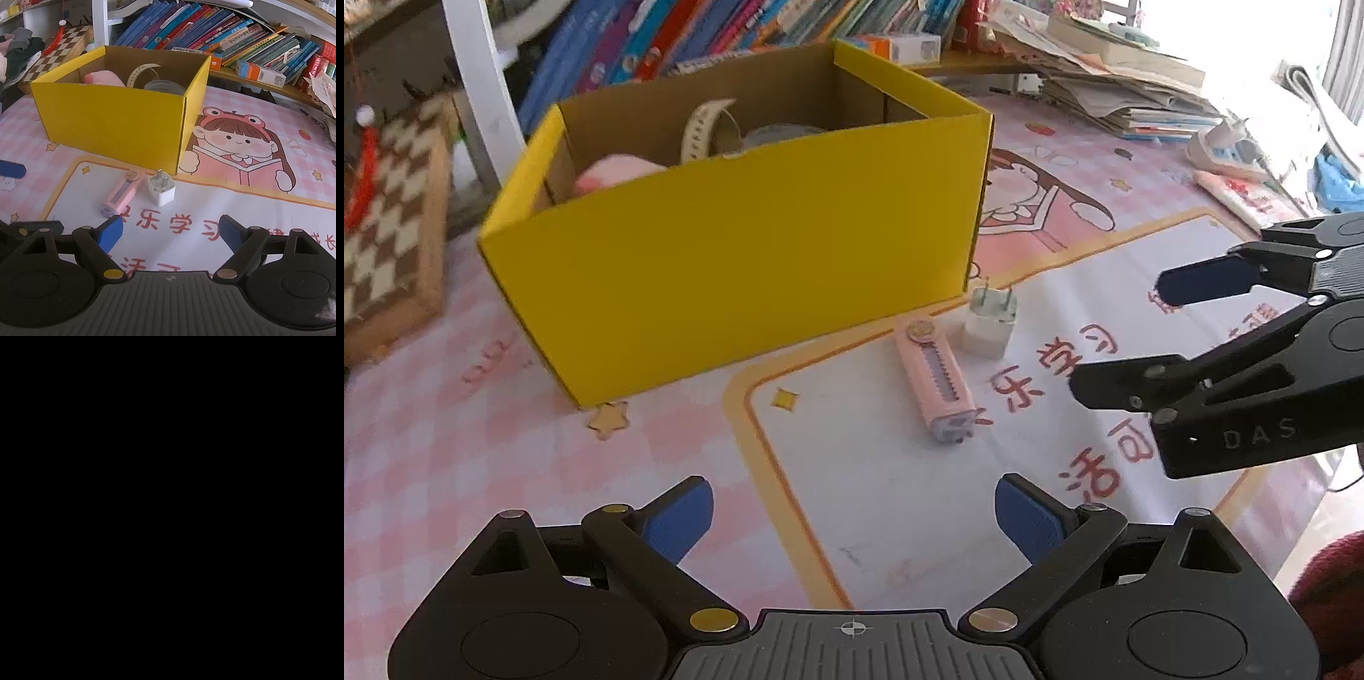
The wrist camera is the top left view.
What's the as-the-crow-flies distance from the tabletop near (253, 206) to the grey round roll near (165, 86)? Approx. 26.2 cm.
Say which is nearer to the lens: the yellow cardboard box near (114, 121) or the grey round roll near (165, 86). The yellow cardboard box.
the white plug adapter near (161, 191), width Approx. 3.1 cm.
If I drew a straight line from the chessboard near (57, 60) to the yellow cardboard box near (114, 121), how long would it be? Approx. 40.1 cm.
What distance separates the chessboard near (57, 60) from the camera? Approx. 40.7 cm.
